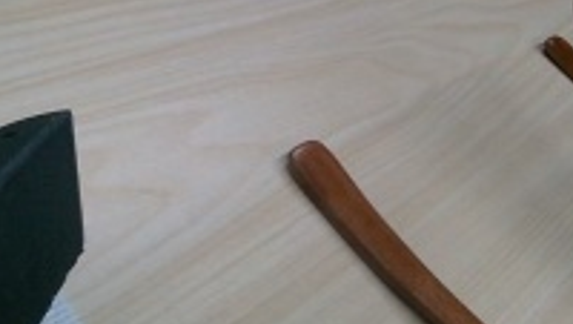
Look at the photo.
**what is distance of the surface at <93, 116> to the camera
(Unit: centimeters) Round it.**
Estimated at 20 centimeters.

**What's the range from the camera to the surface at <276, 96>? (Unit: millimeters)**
It's roughly 233 millimeters from the lens.

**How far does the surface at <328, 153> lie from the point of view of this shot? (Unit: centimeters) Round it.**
It's roughly 21 centimeters from the lens.

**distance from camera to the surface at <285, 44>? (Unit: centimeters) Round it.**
Roughly 25 centimeters from the viewpoint.

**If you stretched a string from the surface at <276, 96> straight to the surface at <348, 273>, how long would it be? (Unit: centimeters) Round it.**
Approximately 7 centimeters.

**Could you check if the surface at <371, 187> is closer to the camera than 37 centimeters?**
Yep

